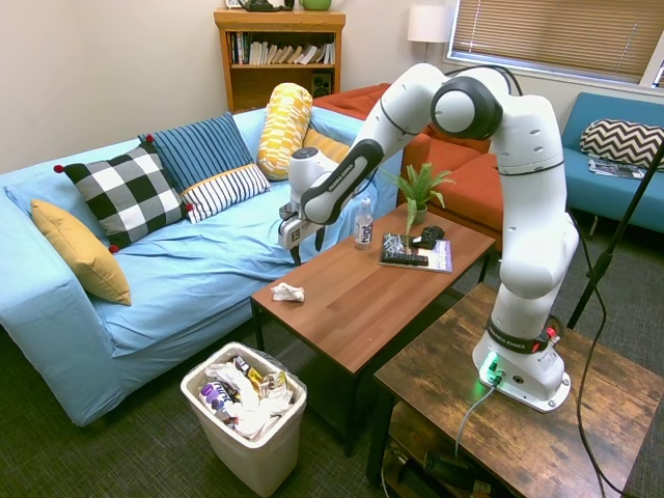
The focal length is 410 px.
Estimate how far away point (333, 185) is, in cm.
90.2
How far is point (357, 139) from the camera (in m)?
0.860
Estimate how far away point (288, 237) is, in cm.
109.1
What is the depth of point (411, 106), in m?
0.779
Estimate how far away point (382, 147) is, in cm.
84.4
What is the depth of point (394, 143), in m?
0.844
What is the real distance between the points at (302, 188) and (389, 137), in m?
0.284
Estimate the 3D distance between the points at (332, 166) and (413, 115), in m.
0.273
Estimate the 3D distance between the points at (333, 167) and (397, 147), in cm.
20.1
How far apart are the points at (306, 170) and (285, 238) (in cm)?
19.2
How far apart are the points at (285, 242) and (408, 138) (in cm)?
42.8
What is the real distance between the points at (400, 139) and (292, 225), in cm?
38.0
